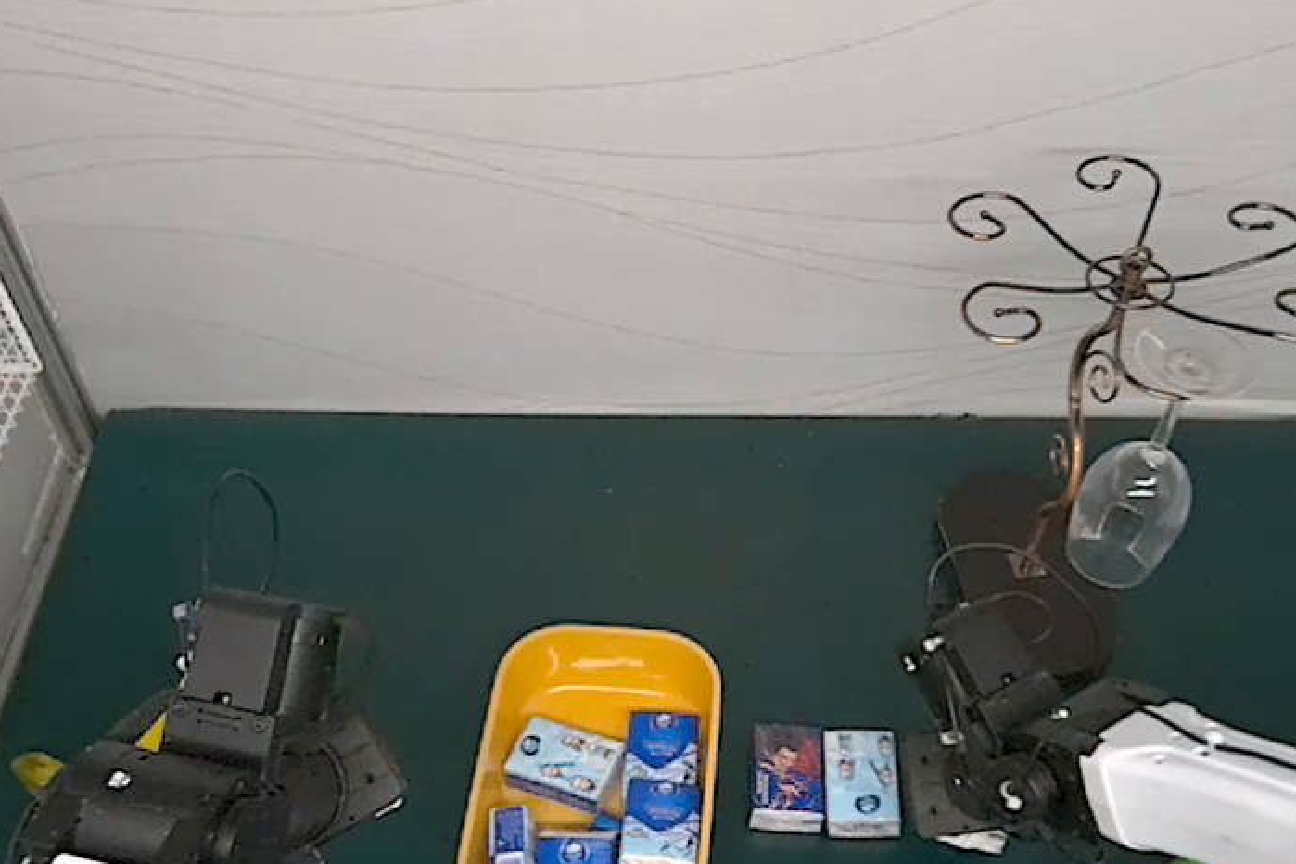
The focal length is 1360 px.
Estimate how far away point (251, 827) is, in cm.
54.8
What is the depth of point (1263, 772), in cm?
59.5
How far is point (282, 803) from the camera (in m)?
0.575
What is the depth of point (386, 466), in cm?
121.1
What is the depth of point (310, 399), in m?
1.248
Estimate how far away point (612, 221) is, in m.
1.111
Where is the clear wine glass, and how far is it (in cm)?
(1130, 514), 90.7 cm
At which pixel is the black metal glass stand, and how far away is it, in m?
(1003, 540), 1.115 m
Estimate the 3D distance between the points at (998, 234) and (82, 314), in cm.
77.4
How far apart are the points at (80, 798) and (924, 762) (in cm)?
51.3
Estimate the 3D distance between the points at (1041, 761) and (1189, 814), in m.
0.090
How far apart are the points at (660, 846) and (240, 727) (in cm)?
37.7
